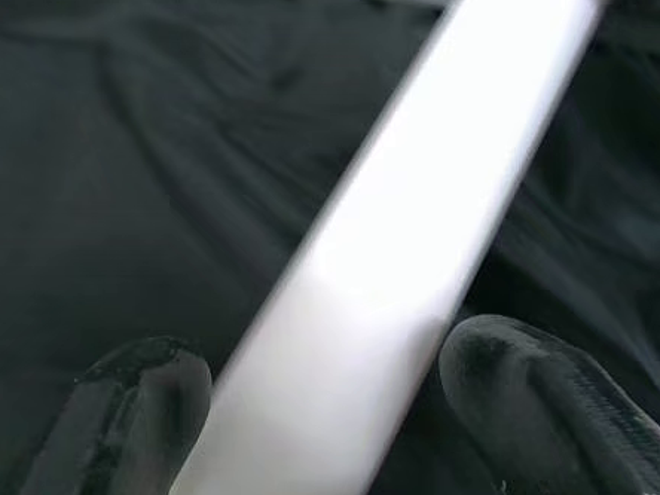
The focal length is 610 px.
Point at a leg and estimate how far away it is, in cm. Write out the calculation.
Location: (384, 250)
Edges: (312, 226), (460, 299)
Apparent span = √((460 - 312)² + (299 - 226)²) = 165 px
Actual span ≈ 3.3 cm
Distance from the camera = focal length · actual span / apparent span = 610 · 3.3 / 165 = 12.2 cm
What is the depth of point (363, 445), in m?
0.11
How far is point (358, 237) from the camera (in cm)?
12.3
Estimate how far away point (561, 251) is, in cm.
15.3
